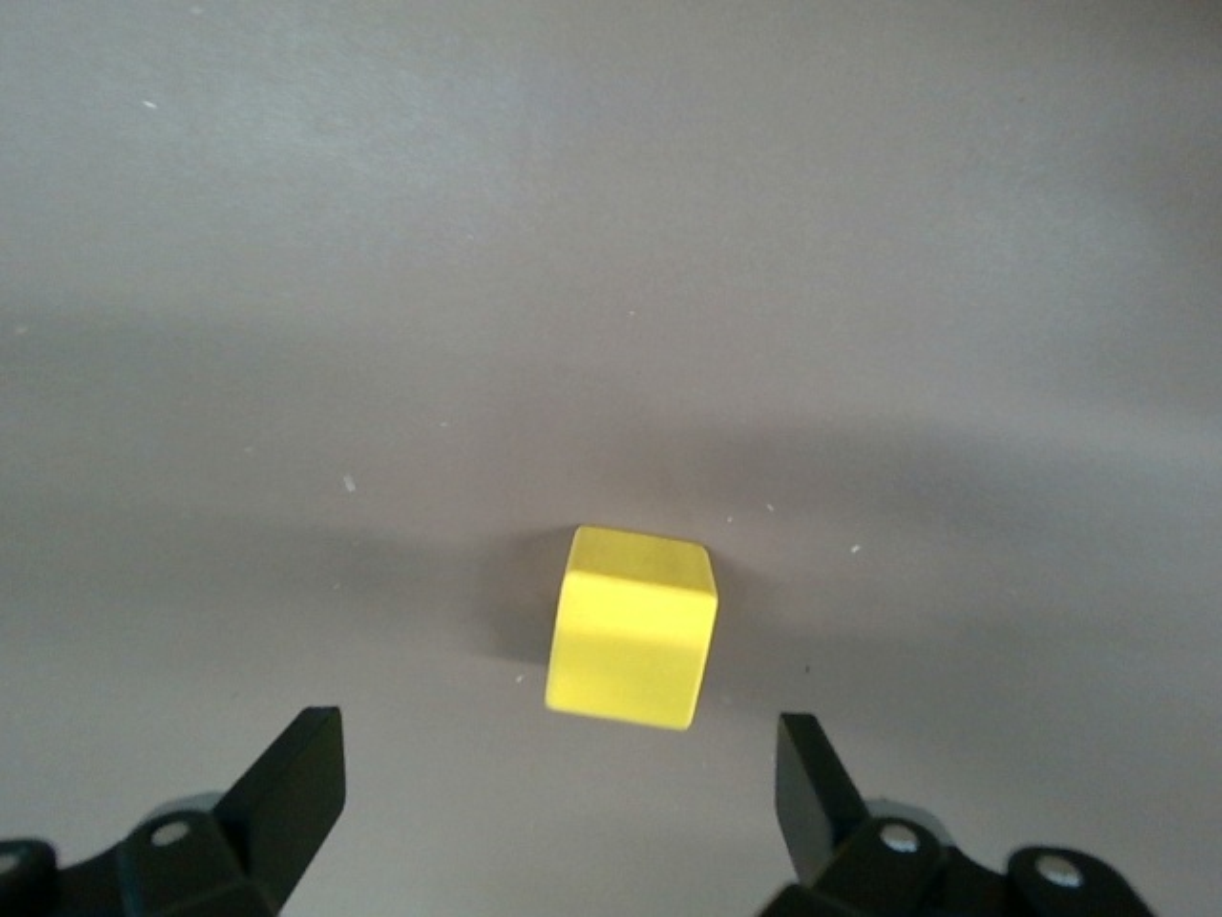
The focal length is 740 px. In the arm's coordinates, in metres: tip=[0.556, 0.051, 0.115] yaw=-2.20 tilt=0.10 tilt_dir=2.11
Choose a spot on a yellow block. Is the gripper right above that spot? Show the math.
Yellow block: at (638, 593)
Going straight down, the gripper lands at: (588, 601)
Offset right in the image: about 0.016 m
Offset up in the image: about 0.002 m
Image right, in the arm's axes = (cos(yaw), sin(yaw)) = (cos(-2.20), sin(-2.20)) = (-0.589, -0.808)
Image up, in the arm's axes = (-sin(yaw), cos(yaw)) = (0.808, -0.589)
Move = offset right * image right + offset up * image up = 0.016 * (-0.589, -0.808) + 0.002 * (0.808, -0.589) = (-0.008, -0.014) m
Goal = tip + move = (0.556, 0.051) + (-0.008, -0.014) = (0.548, 0.037) m
Distance to move = sqrt((-0.008)^2 + (-0.014)^2) = 0.016 m
Lined up (within 0.02 m)? 0.016 < 0.02, so yes
